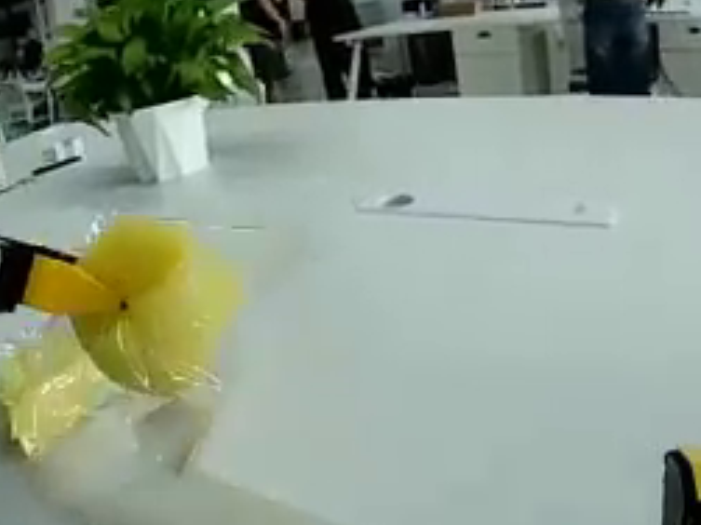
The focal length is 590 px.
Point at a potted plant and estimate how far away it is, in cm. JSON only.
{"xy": [157, 48], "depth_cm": 87.9}
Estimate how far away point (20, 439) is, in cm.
34.0
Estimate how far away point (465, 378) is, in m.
0.37
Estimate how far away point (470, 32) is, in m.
3.14
